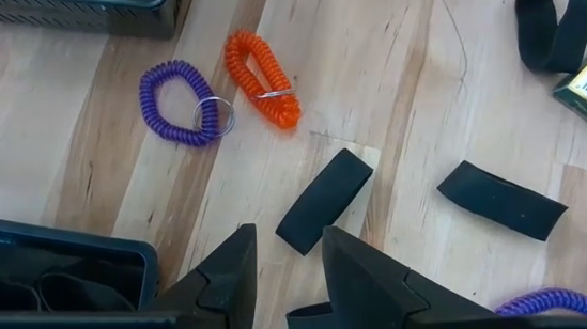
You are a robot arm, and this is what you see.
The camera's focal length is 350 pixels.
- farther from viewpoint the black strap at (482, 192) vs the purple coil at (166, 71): The purple coil
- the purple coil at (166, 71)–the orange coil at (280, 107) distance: 0.07 meters
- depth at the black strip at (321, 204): 0.18 meters
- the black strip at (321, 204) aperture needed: 0.02 meters
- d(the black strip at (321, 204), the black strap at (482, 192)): 0.08 meters
